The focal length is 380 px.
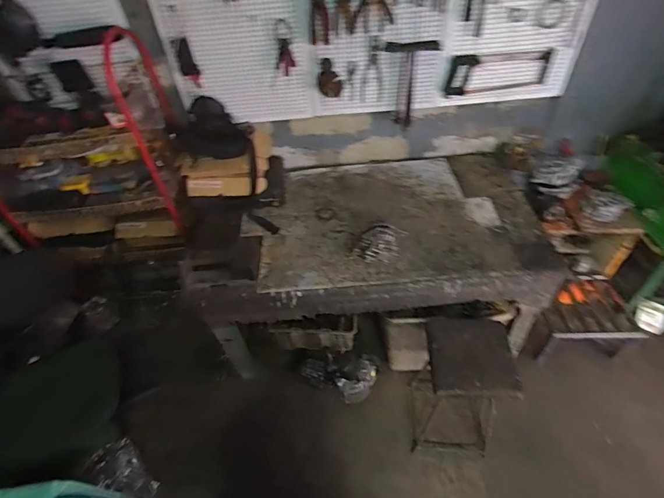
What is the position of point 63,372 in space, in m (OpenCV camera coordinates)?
(-1.087, 0.499, 1.547)

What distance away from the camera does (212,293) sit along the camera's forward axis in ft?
4.567

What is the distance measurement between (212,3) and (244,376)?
143.7cm

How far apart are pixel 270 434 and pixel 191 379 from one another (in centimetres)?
41.8

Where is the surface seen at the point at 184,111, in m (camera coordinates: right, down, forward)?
(-0.588, -0.549, 1.522)

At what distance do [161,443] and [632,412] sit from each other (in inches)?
73.26

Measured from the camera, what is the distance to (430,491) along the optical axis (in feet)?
4.257

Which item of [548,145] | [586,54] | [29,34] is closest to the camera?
[29,34]

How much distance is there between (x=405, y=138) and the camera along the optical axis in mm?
1778

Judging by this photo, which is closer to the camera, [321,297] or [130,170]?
[321,297]

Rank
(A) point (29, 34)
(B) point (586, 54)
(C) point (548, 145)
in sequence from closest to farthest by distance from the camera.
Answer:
(A) point (29, 34) → (B) point (586, 54) → (C) point (548, 145)

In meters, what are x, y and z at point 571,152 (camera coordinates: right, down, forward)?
(1.116, -0.450, 1.782)

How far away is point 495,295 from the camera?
1.331 metres

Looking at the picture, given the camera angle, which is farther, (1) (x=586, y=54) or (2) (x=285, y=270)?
(1) (x=586, y=54)

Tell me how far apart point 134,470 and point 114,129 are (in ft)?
4.253

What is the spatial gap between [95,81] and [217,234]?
0.703m

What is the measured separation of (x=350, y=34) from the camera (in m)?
1.370

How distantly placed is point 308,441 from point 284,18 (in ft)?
5.335

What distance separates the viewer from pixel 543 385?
158.0 cm

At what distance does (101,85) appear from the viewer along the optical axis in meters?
1.325

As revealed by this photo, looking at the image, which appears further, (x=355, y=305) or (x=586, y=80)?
(x=586, y=80)

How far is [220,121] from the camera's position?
154.5cm

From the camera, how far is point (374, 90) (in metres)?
1.552
